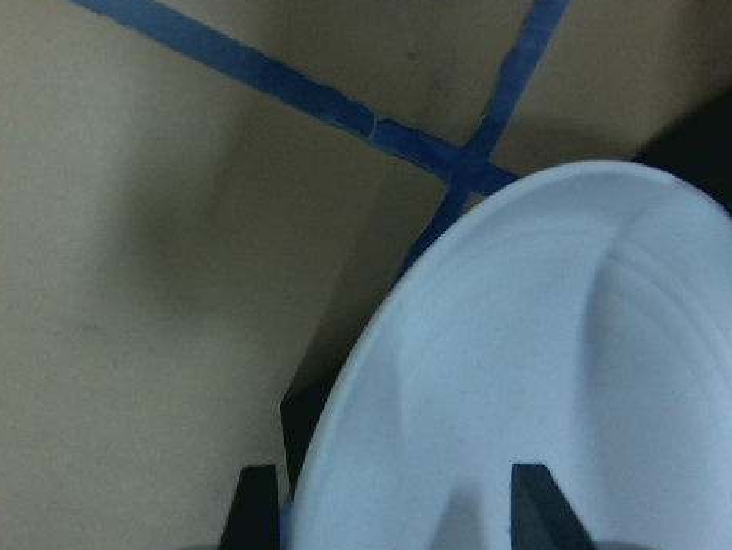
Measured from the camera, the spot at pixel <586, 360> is 0.195 meters away.
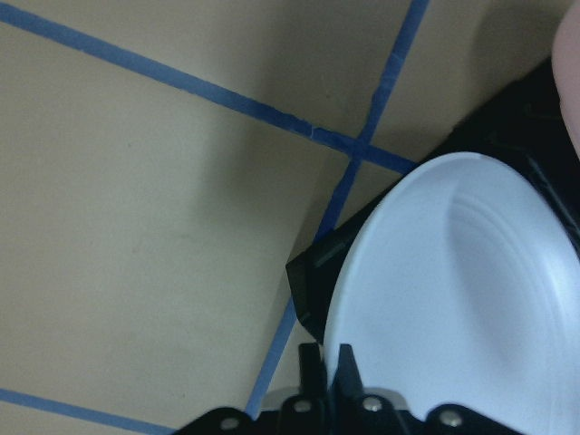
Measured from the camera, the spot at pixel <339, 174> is 0.266 meters away.
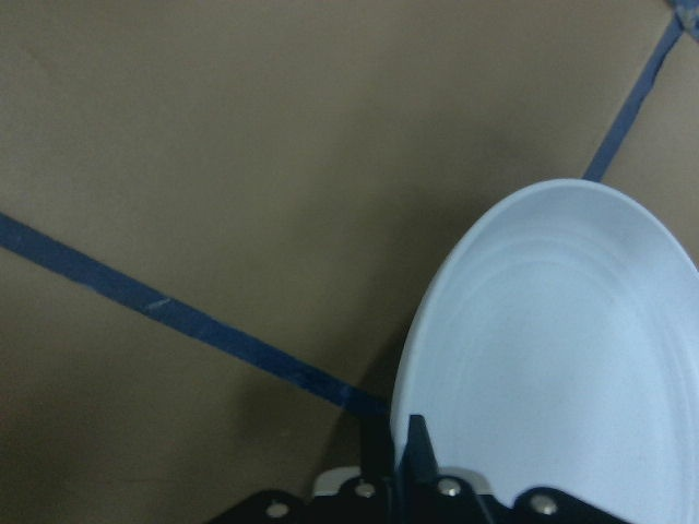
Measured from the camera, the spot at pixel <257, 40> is 0.185 meters away.
